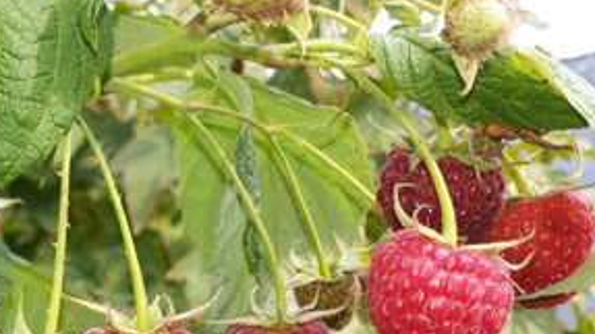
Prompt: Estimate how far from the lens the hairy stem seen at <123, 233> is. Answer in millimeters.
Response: From the lens, the hairy stem seen at <123, 233> is about 266 mm away.

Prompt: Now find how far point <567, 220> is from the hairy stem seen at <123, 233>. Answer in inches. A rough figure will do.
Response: distance from the hairy stem seen at <123, 233> to point <567, 220> is roughly 3 in

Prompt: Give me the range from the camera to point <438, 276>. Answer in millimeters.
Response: Point <438, 276> sits 255 mm from the camera.

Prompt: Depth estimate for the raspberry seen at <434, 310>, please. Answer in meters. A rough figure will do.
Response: The depth of the raspberry seen at <434, 310> is 0.25 m.

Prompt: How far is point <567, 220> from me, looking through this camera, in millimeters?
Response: The estimated depth of point <567, 220> from the camera is 274 mm.

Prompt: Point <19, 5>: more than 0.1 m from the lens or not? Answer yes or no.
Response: yes

